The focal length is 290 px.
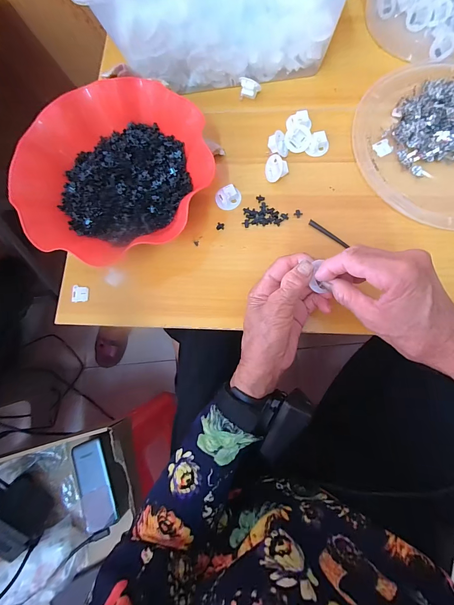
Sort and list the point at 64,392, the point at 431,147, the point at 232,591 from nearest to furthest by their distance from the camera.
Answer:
the point at 232,591, the point at 431,147, the point at 64,392

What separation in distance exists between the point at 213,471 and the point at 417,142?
0.432 meters

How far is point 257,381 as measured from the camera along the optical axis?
0.287 metres

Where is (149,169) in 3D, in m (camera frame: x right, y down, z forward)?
(-0.097, -0.171, 0.361)

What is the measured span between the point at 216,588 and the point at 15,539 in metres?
0.368

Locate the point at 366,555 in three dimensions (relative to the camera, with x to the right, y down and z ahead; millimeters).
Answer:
(130, 229, 295)

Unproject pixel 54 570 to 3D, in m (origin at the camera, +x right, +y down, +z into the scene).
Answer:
(-0.233, 0.360, 0.465)

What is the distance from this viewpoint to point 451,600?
284mm

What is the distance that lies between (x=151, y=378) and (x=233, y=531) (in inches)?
21.58

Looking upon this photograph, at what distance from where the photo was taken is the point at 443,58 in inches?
13.20

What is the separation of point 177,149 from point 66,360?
25.07 inches

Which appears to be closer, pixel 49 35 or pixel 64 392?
pixel 49 35

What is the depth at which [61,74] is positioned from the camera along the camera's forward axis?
0.590 m

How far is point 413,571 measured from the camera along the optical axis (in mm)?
294

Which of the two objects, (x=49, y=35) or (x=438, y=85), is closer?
(x=438, y=85)

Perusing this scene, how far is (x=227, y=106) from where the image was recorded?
0.373 meters

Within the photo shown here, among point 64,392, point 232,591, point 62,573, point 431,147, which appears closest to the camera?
point 232,591

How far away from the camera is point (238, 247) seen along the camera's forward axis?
1.168ft

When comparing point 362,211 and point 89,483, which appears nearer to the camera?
point 362,211

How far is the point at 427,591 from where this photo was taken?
0.286 metres

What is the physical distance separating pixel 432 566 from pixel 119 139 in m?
0.555

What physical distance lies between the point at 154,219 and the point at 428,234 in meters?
0.325

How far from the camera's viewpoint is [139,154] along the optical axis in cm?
35.4
